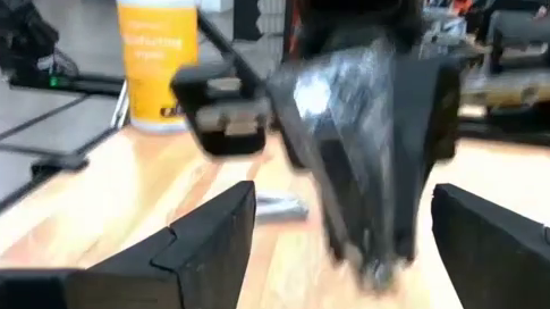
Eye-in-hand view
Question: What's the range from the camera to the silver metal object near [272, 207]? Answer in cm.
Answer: 39.8 cm

